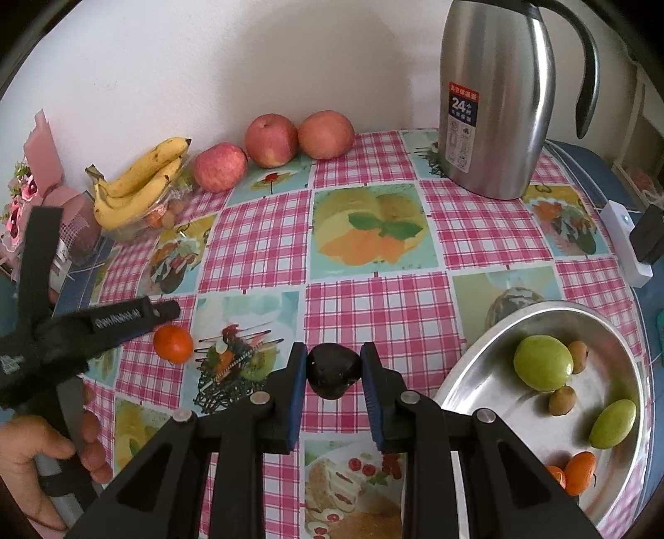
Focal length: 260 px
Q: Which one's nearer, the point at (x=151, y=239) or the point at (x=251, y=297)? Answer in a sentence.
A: Of the two, the point at (x=151, y=239) and the point at (x=251, y=297), the one nearest the camera is the point at (x=251, y=297).
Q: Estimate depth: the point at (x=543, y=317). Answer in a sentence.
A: The estimated depth of the point at (x=543, y=317) from the camera is 0.134 meters.
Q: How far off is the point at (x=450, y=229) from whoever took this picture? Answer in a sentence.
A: The distance between the lens and the point at (x=450, y=229) is 0.213 meters.
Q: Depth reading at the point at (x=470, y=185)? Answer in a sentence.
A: Looking through the camera, the point at (x=470, y=185) is about 0.229 meters away.
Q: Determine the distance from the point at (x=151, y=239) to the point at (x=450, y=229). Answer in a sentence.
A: The real-world distance between the point at (x=151, y=239) and the point at (x=450, y=229) is approximately 0.400 meters.
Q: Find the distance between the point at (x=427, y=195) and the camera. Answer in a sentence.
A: The estimated depth of the point at (x=427, y=195) from the camera is 0.240 meters.
